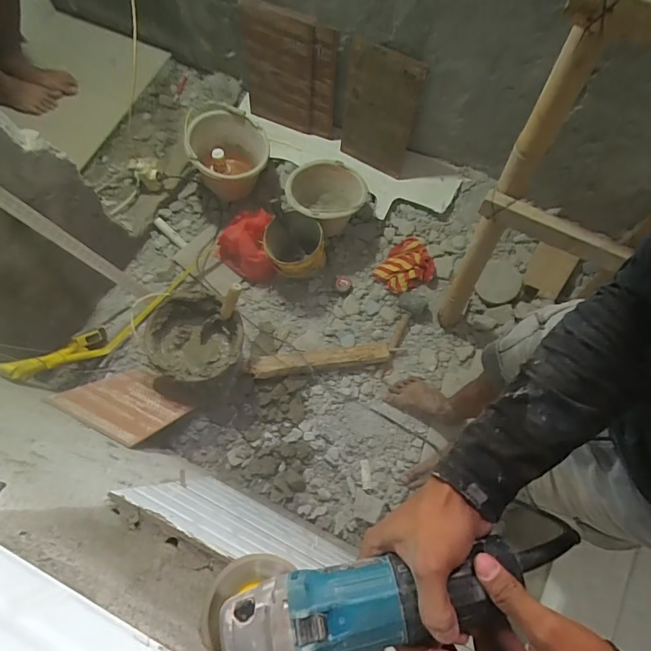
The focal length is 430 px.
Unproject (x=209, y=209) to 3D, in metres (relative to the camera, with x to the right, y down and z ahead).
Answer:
(-0.411, -0.409, 1.534)

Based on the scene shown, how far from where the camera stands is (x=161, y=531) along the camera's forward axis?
0.560 meters

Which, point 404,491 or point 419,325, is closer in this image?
point 404,491

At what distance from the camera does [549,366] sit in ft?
1.235

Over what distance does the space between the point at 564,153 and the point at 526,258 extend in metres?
0.350

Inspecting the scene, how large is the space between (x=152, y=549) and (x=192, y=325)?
0.786 m

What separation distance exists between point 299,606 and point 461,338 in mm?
1154

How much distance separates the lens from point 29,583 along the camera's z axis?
0.997ft

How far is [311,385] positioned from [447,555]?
1008mm

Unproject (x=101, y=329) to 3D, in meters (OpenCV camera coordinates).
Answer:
(-0.677, 0.011, 1.311)

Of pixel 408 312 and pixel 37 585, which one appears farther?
pixel 408 312

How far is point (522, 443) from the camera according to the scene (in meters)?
0.364

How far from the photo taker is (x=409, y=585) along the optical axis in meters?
0.336

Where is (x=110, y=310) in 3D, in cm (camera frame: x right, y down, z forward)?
(-67.7, -4.8, 136.6)

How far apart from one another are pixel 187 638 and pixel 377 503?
91.7cm

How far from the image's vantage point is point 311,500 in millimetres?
1228

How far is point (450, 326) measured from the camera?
1379 millimetres

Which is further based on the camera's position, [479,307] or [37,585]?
[479,307]

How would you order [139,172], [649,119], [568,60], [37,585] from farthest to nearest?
[139,172], [649,119], [568,60], [37,585]

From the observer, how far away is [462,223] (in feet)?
4.712

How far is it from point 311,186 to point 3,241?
851 mm

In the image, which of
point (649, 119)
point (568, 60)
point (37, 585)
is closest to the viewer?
point (37, 585)

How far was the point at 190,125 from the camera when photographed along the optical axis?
4.363 ft
